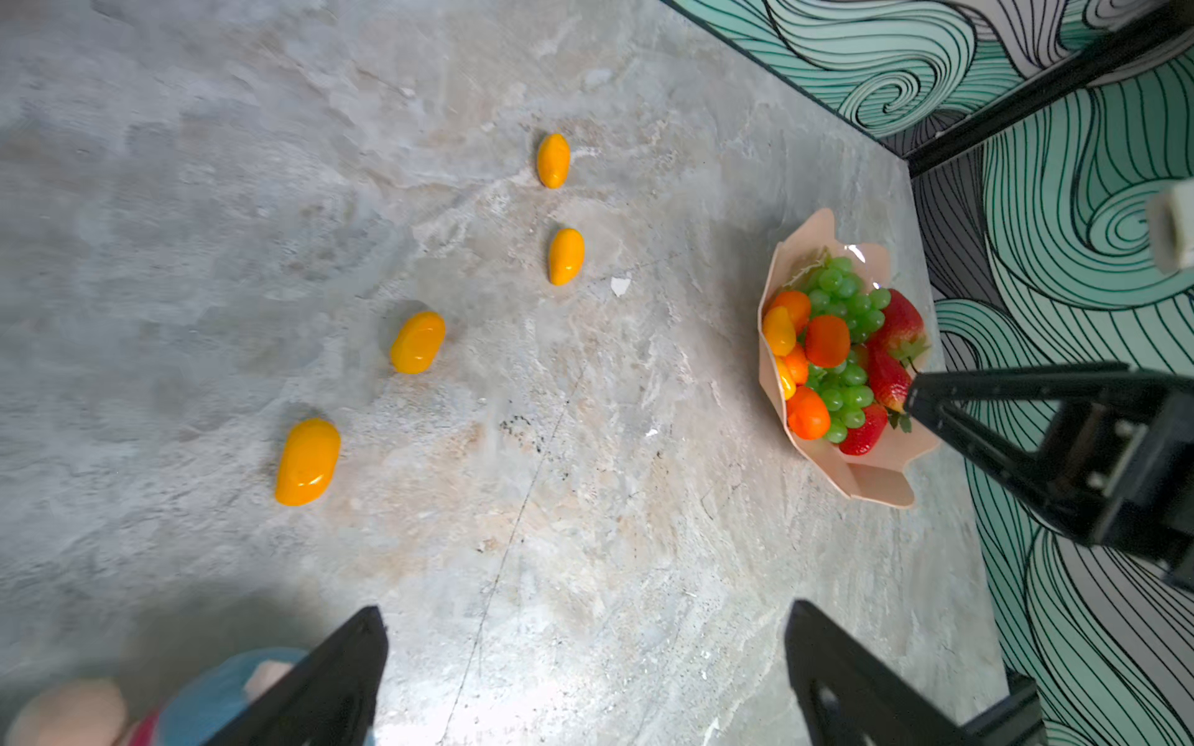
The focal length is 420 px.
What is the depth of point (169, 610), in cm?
18.2
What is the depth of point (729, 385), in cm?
37.3
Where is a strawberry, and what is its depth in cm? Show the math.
Location: (860, 441)
Opposite edges: (849, 454), (883, 406)
Size in pixels = sqrt((883 - 849)^2 + (454 - 406)^2) = 59 px
Physical size: about 5.3 cm
Depth = focal length * physical size / size in pixels = 420 * 5.3 / 59 = 37.7 cm
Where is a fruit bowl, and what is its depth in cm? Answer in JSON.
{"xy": [868, 477], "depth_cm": 36.4}
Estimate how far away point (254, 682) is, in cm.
14.8
